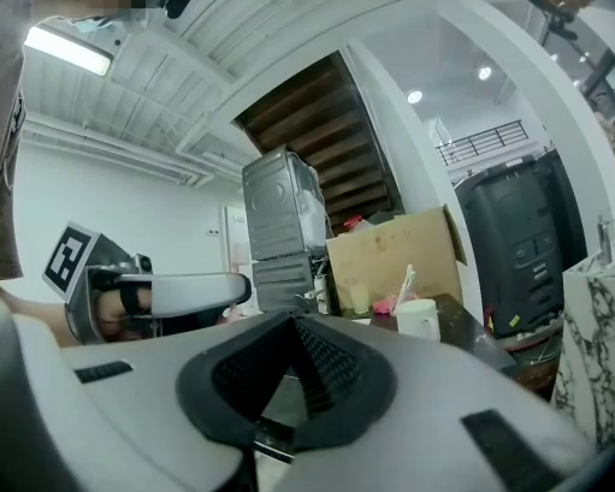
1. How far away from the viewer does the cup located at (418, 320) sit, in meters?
0.313 meters
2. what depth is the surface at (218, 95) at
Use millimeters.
1341 millimeters
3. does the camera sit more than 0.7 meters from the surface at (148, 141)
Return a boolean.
true
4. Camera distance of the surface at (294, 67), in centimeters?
107.1 centimeters
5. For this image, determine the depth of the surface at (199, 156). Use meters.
1.861 meters
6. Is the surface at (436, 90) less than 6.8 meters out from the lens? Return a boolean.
true
